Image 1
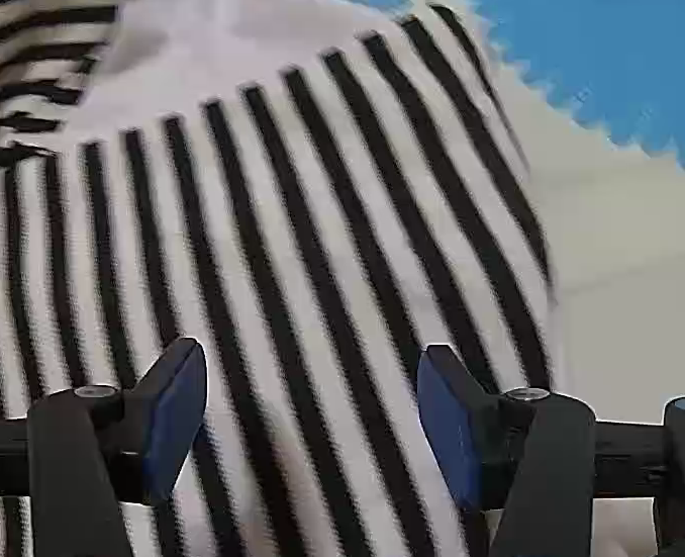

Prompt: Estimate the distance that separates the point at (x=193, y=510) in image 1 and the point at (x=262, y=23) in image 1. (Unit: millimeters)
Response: 195 millimeters

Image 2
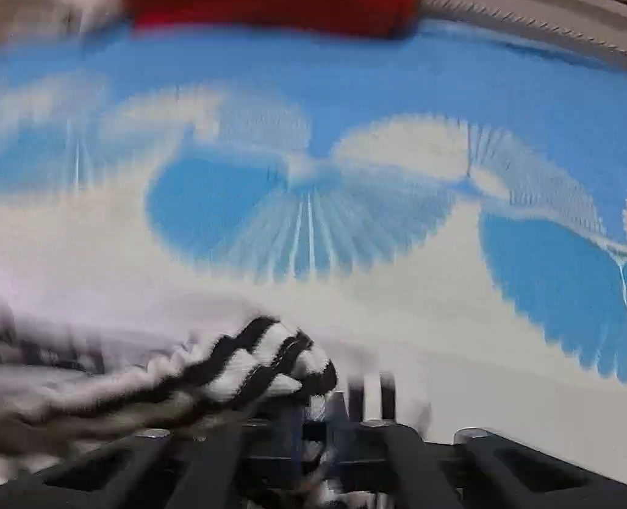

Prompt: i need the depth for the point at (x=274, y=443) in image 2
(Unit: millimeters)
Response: 90 millimeters

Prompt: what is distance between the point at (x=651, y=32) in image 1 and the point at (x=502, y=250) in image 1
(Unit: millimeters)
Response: 147 millimeters

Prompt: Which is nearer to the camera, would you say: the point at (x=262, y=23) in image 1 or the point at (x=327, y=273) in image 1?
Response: The point at (x=327, y=273) in image 1

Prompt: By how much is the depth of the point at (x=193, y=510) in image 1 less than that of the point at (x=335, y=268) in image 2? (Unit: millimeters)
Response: 120 millimeters

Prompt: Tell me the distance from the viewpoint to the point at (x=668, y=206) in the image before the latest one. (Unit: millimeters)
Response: 251 millimeters

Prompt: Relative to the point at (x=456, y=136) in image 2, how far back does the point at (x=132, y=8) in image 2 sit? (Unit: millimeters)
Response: 400 millimeters

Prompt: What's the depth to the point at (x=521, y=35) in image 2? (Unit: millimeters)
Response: 912 millimeters

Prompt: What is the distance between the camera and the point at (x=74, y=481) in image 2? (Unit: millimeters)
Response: 65 millimeters

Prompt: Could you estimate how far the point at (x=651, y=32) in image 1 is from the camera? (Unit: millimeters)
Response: 295 millimeters

